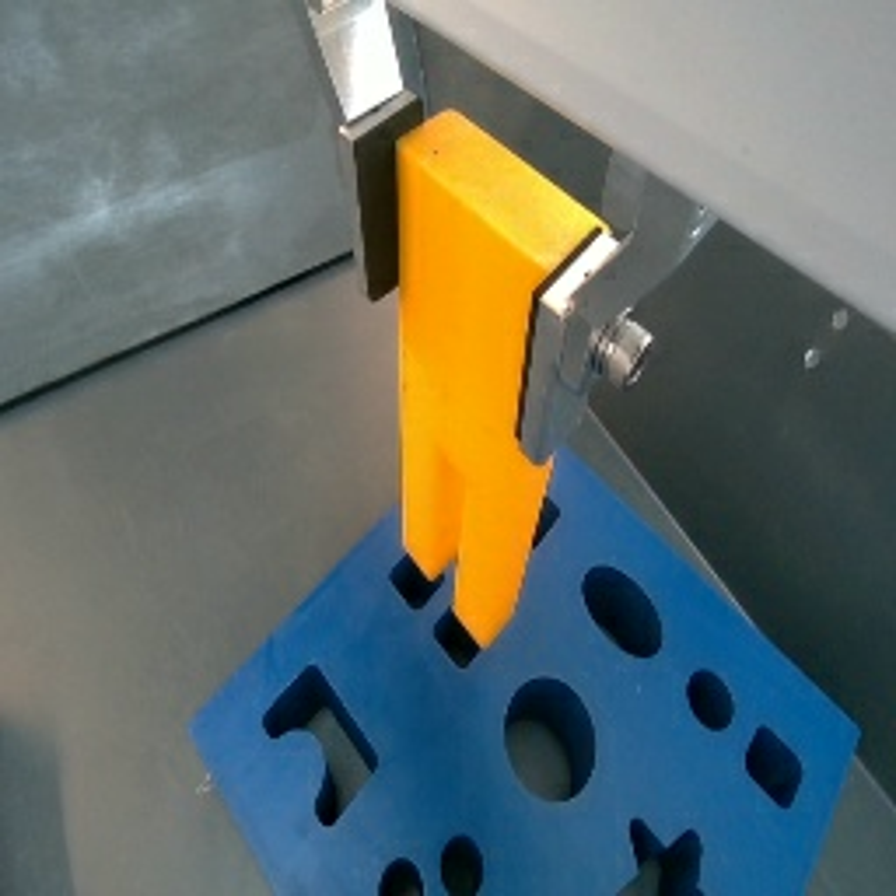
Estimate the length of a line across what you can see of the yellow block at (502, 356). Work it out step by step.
Real size ≈ 15.6 cm
Opposite edges: (502, 148), (502, 628)
Size in pixels = 628 - 148 = 480 px
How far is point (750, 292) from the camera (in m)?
0.310
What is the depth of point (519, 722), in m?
0.302
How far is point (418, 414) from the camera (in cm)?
18.9
